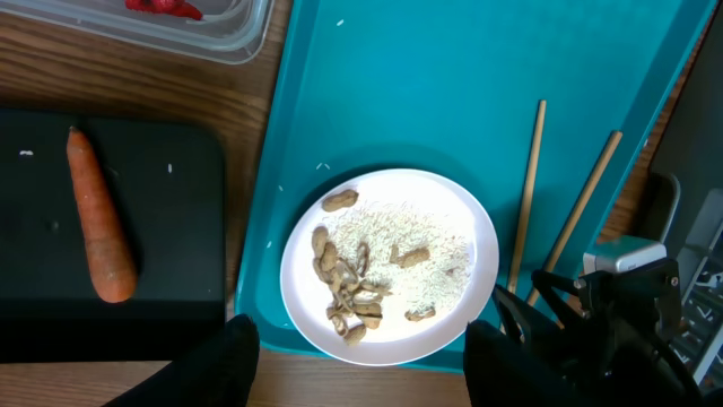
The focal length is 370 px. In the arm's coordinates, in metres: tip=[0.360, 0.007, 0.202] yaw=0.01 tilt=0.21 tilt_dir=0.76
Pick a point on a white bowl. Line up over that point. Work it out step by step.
White bowl: pixel (402, 340)
Spot straight below the gripper: (320, 167)
Gap right in the image ≈ 0.072 m
Gap up in the image ≈ -0.170 m
Image right, in the arm's axes = (cos(yaw), sin(yaw)) = (cos(0.01), sin(0.01)) = (1.000, 0.010)
Image up, in the arm's axes = (-sin(yaw), cos(yaw)) = (-0.010, 1.000)
Move = gap right × image right + gap up × image up = 0.072 × (1.000, 0.010) + (-0.170) × (-0.010, 1.000) = (0.074, -0.169) m
New position = tip + move = (0.360, 0.007) + (0.074, -0.169) = (0.434, -0.162) m
Distance to move = √(0.074² + (-0.169)²) = 0.184 m
Lined up before the move (within 0.02 m)? 0.184 ≥ 0.02, so no
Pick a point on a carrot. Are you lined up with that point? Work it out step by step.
Carrot: pixel (114, 276)
Spot straight below the gripper: (320, 167)
Gap right in the image ≈ -0.154 m
Gap up in the image ≈ -0.072 m
Image right, in the arm's axes = (cos(yaw), sin(yaw)) = (cos(0.01), sin(0.01)) = (1.000, 0.010)
Image up, in the arm's axes = (-sin(yaw), cos(yaw)) = (-0.010, 1.000)
Move = gap right × image right + gap up × image up = -0.154 × (1.000, 0.010) + (-0.072) × (-0.010, 1.000) = (-0.153, -0.074) m
New position = tip + move = (0.360, 0.007) + (-0.153, -0.074) = (0.207, -0.067) m
Distance to move = √((-0.153)² + (-0.074)²) = 0.170 m
Lined up (within 0.02 m)? 0.170 ≥ 0.02, so no
